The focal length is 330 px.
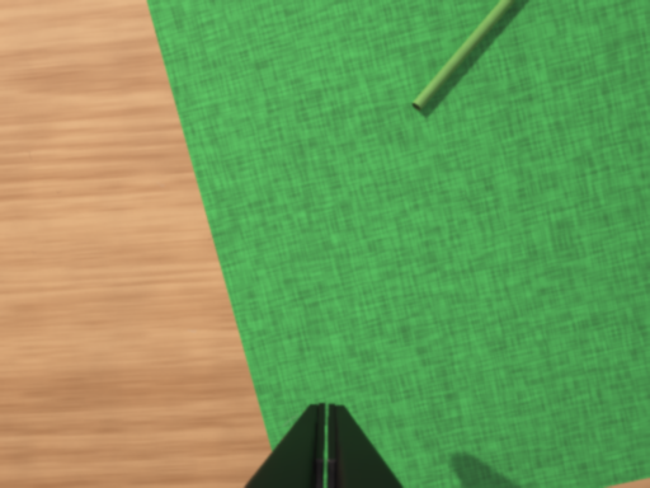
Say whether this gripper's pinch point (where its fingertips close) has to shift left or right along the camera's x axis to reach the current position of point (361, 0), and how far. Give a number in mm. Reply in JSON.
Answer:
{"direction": "right", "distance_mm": 20}

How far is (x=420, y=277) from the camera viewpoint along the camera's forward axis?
0.19 m

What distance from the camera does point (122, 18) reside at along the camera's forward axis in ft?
0.63

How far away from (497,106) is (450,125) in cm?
2.8

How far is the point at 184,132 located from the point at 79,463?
0.710 ft

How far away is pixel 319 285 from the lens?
0.20 metres

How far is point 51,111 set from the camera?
0.20 metres

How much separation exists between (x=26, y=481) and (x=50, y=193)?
18.3 centimetres

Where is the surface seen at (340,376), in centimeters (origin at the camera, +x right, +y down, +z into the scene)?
(1.0, 8.0, 19.7)

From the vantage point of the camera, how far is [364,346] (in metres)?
0.20

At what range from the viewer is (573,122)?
0.18 meters

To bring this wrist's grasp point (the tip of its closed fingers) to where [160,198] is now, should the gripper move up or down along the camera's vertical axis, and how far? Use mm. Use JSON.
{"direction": "up", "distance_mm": 86}

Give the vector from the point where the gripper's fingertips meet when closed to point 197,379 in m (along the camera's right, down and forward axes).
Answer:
(-0.079, 0.024, 0.088)

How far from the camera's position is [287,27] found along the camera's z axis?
18.7 centimetres

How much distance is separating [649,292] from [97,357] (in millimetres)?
329

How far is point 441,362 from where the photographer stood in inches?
7.66

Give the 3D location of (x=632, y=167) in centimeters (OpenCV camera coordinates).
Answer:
(17.3, -4.3, 18.4)

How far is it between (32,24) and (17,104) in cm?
4.7

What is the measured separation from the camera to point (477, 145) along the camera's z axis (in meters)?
0.19

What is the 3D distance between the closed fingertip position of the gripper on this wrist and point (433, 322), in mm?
102

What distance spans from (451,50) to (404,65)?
0.089 feet

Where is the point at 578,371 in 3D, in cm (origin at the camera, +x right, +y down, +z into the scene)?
(14.8, 7.4, 19.2)
